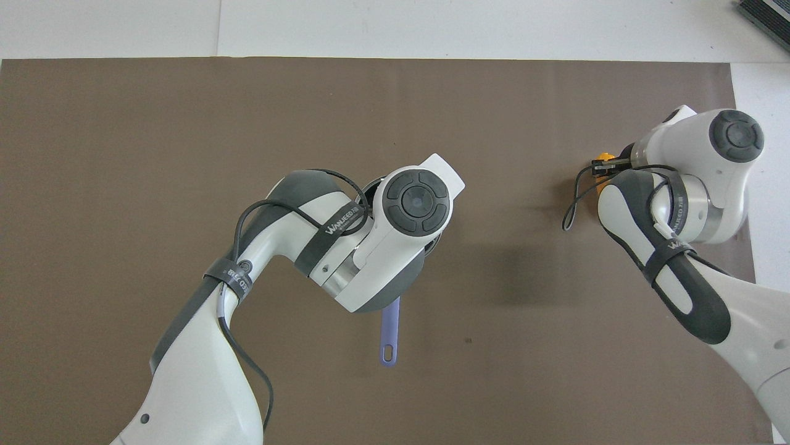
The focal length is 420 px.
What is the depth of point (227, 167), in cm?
89.2
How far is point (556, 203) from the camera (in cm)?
89.2
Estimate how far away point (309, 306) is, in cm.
85.6
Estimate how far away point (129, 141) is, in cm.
89.5
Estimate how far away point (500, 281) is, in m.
0.864
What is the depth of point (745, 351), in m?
0.430
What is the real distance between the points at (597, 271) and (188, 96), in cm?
94.4
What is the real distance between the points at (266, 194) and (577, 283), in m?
0.667
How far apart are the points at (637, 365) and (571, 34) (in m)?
0.721
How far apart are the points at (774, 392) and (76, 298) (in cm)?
109.4
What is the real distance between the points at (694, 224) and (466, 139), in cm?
45.9
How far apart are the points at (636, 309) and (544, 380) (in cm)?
23.5
